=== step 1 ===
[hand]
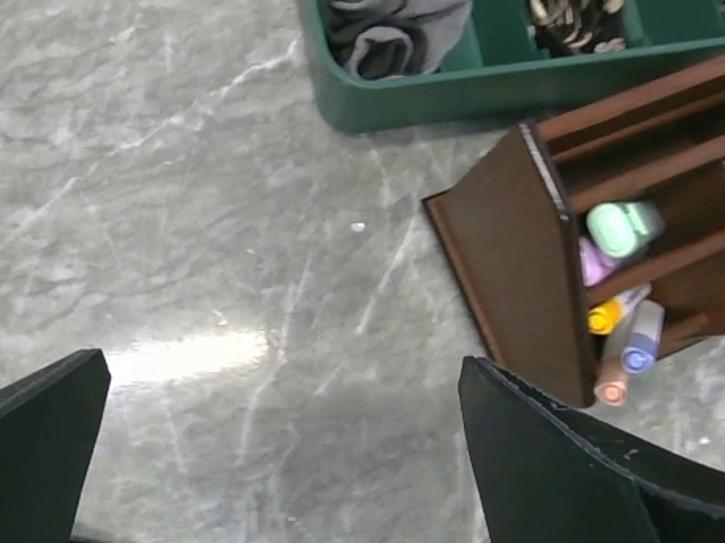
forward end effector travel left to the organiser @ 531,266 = 11.6 centimeters
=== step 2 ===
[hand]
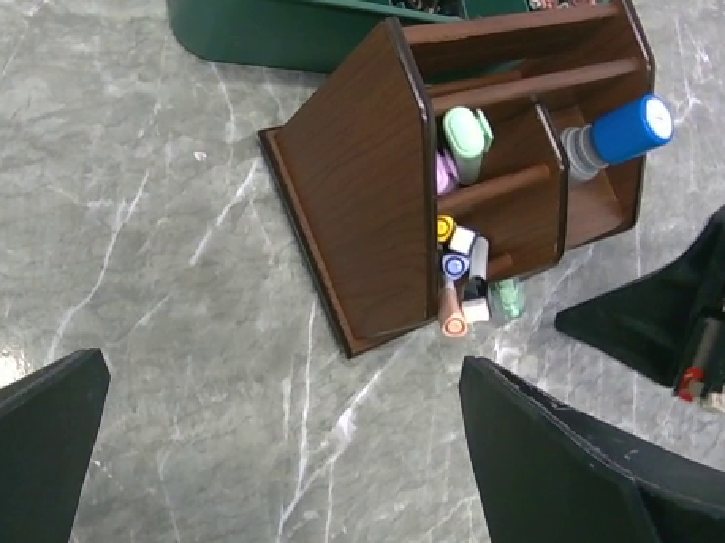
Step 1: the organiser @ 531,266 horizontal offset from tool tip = right: 11.0 centimeters
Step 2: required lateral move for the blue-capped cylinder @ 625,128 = right
